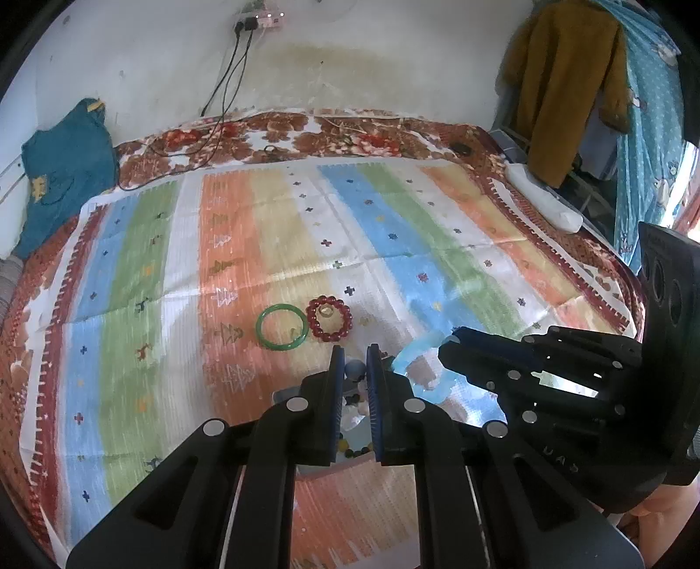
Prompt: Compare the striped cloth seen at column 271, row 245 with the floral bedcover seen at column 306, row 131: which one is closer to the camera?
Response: striped cloth

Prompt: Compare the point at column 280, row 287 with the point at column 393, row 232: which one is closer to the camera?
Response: point at column 280, row 287

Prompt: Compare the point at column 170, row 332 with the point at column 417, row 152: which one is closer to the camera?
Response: point at column 170, row 332

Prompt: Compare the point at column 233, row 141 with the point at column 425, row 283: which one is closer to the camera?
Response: point at column 425, row 283

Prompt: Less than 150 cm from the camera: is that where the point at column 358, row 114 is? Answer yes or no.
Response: yes

